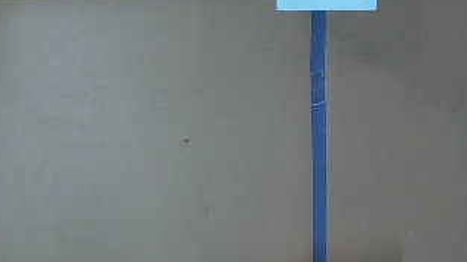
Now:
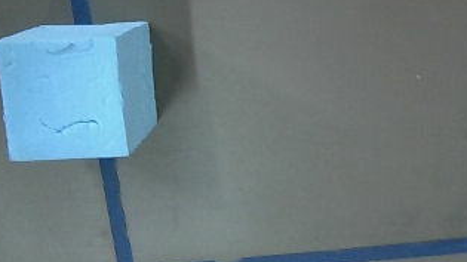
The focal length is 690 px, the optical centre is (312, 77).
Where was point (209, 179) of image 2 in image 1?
out of view
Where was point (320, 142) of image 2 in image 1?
out of view
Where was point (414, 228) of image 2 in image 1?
out of view
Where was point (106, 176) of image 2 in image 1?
out of view
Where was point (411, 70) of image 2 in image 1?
out of view
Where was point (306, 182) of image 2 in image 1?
out of view
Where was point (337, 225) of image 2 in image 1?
out of view
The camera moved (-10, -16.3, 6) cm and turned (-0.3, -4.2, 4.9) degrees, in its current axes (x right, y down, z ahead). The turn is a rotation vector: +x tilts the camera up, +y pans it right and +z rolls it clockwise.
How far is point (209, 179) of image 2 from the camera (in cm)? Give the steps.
Match in image 1: out of view, so can't triangulate
Depth ~ 40.2 cm
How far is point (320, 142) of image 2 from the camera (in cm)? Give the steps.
Match in image 1: out of view, so can't triangulate
Depth ~ 39.5 cm
